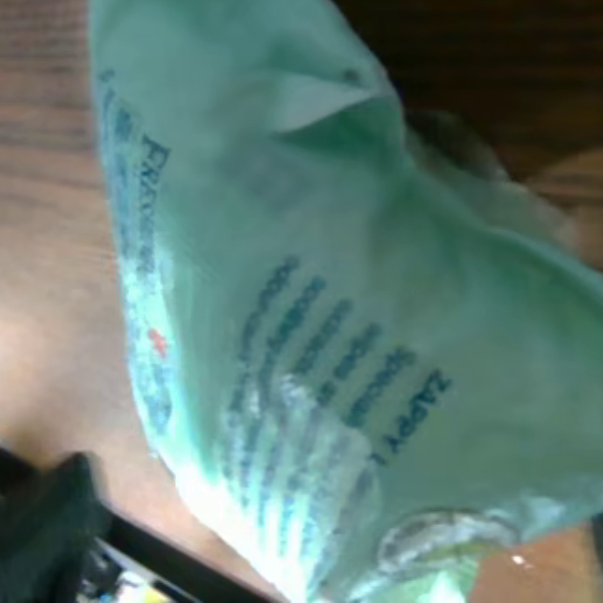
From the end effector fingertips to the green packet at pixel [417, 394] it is 5.0 centimetres.
